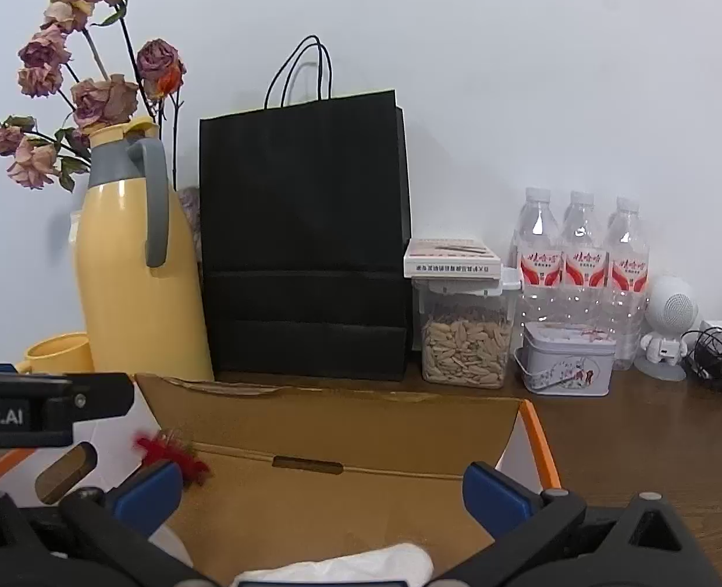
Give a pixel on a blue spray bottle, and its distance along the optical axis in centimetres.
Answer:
I can't see the blue spray bottle here.
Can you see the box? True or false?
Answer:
True.
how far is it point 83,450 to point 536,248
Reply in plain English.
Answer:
Around 52.6 centimetres.
